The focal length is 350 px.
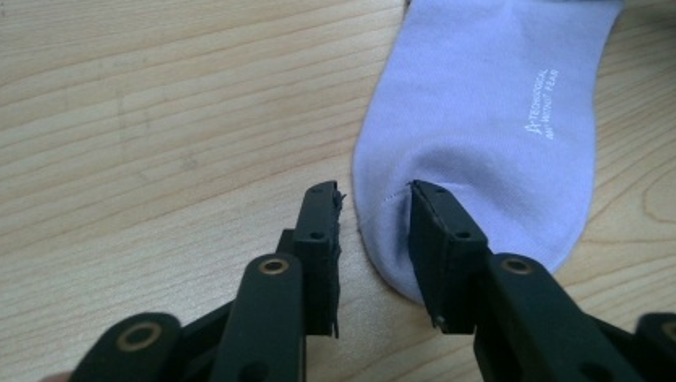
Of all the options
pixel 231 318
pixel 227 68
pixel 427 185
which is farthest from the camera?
pixel 227 68

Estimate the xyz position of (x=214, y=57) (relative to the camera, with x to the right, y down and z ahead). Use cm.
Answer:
(-5.0, -5.4, 14.3)

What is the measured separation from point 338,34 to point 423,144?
77 mm

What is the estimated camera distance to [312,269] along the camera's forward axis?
0.073m

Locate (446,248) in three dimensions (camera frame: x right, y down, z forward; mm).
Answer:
(22, 12, 72)

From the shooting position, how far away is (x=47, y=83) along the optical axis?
0.134 m

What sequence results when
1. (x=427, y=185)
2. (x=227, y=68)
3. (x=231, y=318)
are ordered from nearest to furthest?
(x=231, y=318)
(x=427, y=185)
(x=227, y=68)

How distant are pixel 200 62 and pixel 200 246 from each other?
0.077 meters

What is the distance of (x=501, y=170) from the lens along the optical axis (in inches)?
3.99

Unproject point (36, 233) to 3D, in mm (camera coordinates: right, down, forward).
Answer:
(-95, 13, 110)

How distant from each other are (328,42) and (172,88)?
0.215 feet

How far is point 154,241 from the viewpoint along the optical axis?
110mm

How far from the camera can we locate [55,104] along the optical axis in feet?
0.427

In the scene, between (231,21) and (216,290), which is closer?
(216,290)

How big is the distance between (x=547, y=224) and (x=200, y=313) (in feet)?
0.336

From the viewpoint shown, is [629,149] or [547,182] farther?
[629,149]

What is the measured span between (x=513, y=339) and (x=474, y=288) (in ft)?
0.056

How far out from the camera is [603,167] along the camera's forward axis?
0.419 ft

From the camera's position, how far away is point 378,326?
10.3 centimetres

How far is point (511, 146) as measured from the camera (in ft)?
0.347

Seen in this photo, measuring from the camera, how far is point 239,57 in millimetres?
143

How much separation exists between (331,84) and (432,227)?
82mm

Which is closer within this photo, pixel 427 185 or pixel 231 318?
pixel 231 318
